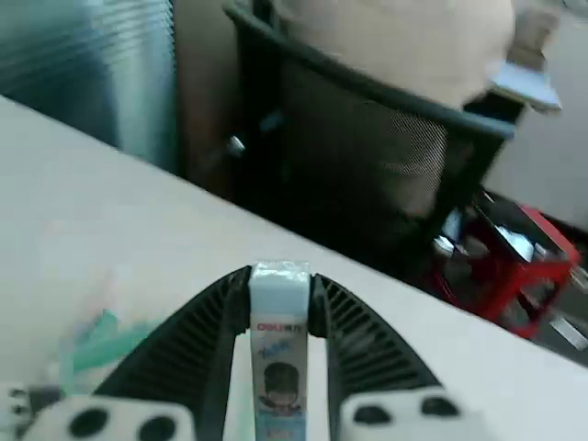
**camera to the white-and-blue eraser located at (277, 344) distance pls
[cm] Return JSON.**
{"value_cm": 14.0}

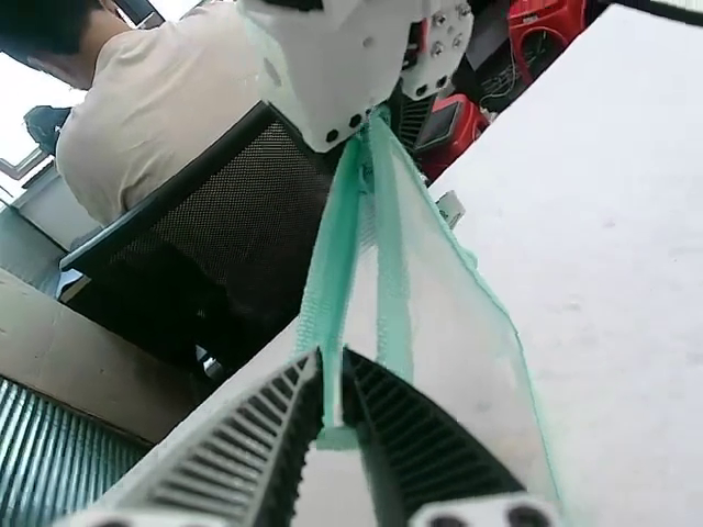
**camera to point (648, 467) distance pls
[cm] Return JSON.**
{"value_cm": 22.1}

